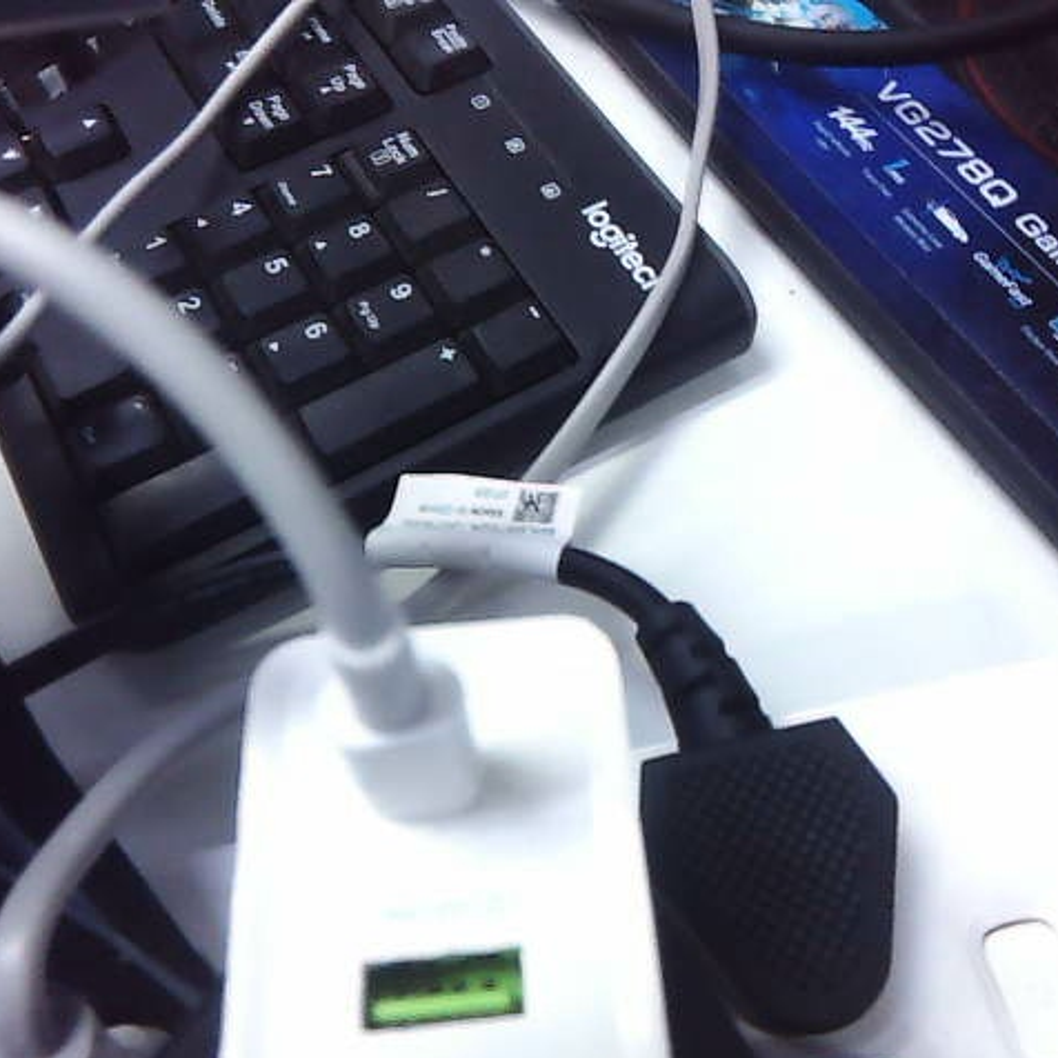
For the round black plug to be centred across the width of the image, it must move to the left.
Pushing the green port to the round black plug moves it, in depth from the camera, farther
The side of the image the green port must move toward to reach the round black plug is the right.
